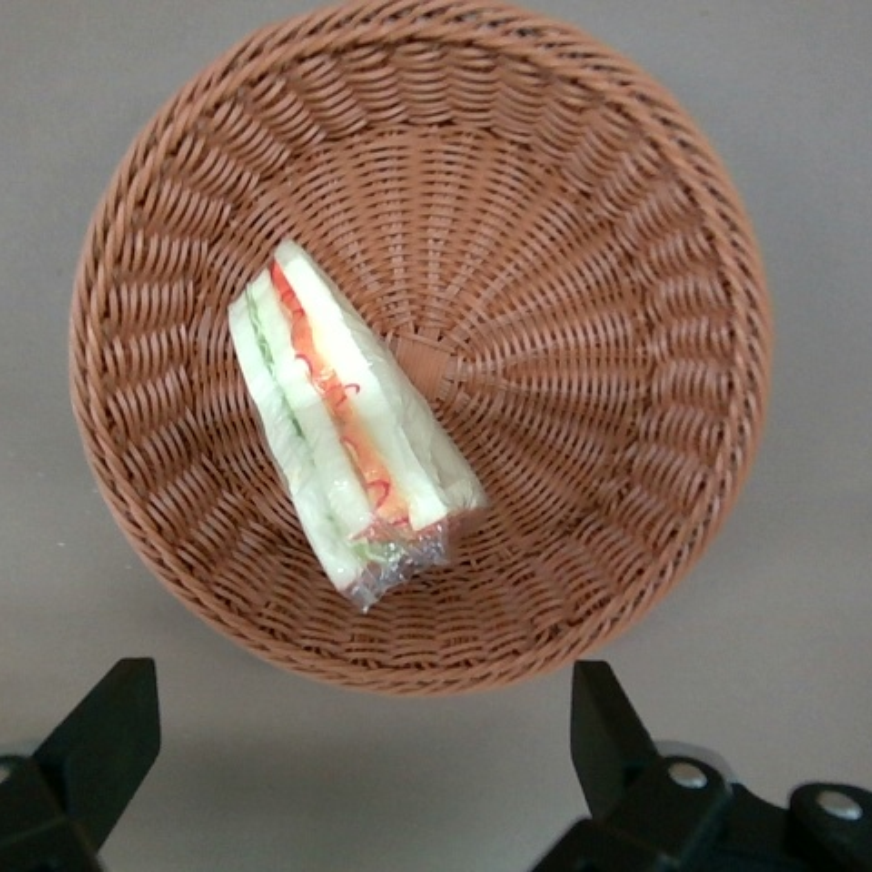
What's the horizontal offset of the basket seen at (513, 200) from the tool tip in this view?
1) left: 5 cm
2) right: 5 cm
2) right: 5 cm
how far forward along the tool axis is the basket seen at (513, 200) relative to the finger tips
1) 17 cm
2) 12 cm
1) 17 cm
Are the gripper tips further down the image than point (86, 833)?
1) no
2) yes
1) no
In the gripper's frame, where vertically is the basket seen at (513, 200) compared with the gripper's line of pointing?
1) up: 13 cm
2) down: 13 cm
1) up: 13 cm
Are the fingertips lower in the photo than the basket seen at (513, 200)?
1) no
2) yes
2) yes
